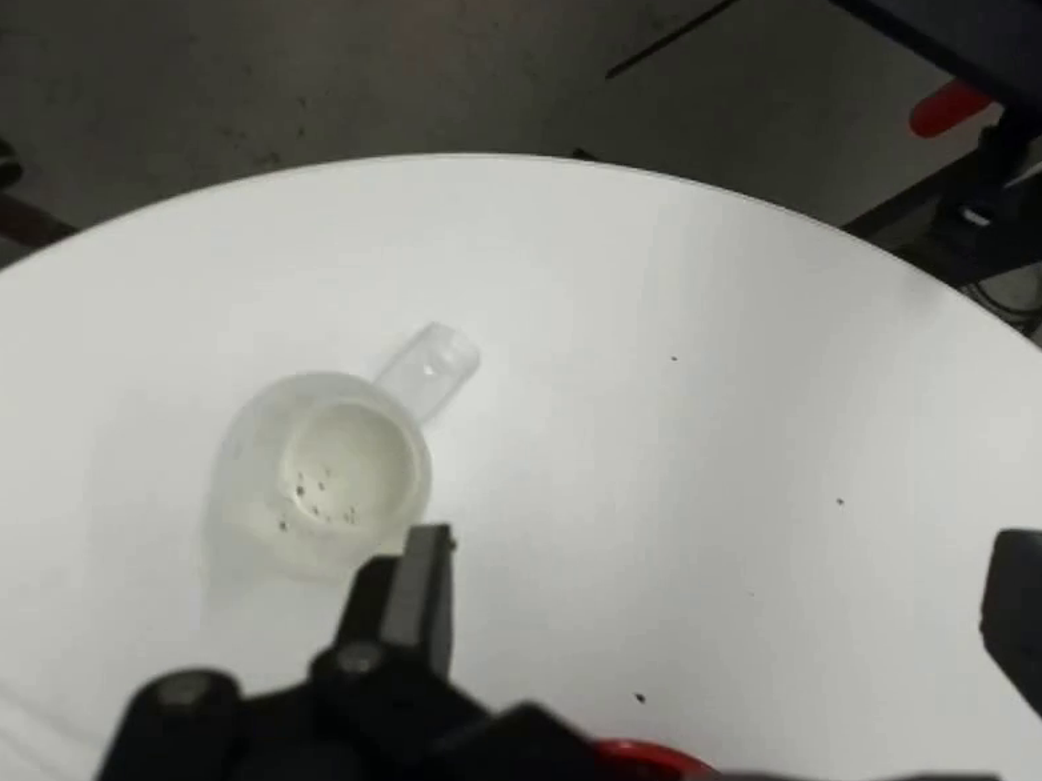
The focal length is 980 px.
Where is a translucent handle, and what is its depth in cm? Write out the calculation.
Position in the image: (432, 367)
Opposite edges: (399, 401), (464, 336)
Apparent size = √((464 - 399)² + (401 - 336)²) = 92 px
Physical size ≈ 4.3 cm
Depth = focal length × physical size / apparent size = 980 × 4.3 / 92 = 45.8 cm
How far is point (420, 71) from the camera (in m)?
1.272
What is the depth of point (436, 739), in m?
0.100
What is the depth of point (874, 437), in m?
0.472
